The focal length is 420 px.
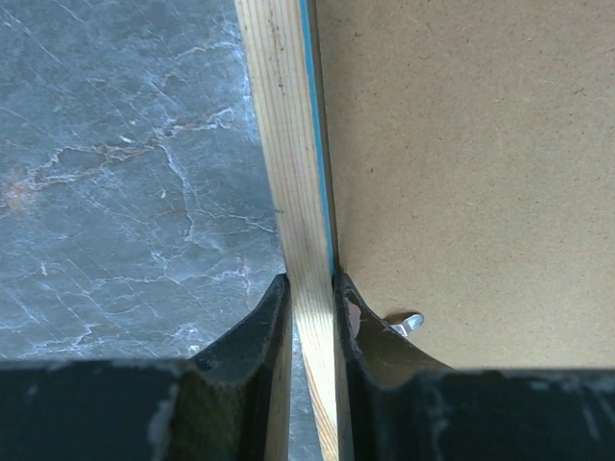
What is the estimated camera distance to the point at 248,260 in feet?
0.528

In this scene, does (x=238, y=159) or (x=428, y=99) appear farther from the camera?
(x=238, y=159)

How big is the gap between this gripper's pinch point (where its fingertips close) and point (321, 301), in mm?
8

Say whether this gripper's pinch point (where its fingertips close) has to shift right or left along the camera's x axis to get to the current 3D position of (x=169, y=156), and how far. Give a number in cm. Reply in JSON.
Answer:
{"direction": "left", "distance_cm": 4.7}

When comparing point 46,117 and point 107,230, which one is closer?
point 46,117

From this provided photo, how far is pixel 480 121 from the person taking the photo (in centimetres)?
11.6

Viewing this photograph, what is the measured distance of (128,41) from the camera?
115 mm

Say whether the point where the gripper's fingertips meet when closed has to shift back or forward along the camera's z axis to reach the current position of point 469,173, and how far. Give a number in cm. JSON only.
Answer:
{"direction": "back", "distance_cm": 2.3}

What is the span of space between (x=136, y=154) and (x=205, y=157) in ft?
0.074

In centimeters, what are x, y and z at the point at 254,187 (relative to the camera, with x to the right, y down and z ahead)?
(-1.8, -1.4, 14.0)

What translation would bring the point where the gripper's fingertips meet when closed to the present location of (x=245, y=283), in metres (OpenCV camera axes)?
(-0.027, 0.003, 0.020)

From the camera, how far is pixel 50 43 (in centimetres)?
11.7

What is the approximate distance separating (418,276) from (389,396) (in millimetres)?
117

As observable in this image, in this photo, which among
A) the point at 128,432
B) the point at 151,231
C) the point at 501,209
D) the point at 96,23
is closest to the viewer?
the point at 128,432

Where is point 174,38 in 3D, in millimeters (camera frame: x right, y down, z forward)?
(-36, -52, 113)

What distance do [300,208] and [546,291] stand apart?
100 mm

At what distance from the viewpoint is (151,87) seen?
0.122m

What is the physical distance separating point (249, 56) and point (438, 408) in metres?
0.099

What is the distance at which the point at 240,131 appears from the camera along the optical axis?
128mm

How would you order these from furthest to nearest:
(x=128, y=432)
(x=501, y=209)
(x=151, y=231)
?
(x=151, y=231) → (x=501, y=209) → (x=128, y=432)

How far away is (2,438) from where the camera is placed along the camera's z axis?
0.031 m

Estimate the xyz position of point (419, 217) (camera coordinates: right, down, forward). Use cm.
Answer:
(3.7, -0.4, 13.8)

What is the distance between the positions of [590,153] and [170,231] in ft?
0.462

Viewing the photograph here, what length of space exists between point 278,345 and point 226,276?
3.36 inches

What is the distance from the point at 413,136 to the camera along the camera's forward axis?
0.395ft

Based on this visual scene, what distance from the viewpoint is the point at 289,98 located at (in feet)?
0.367

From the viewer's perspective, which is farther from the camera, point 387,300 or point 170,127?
point 387,300
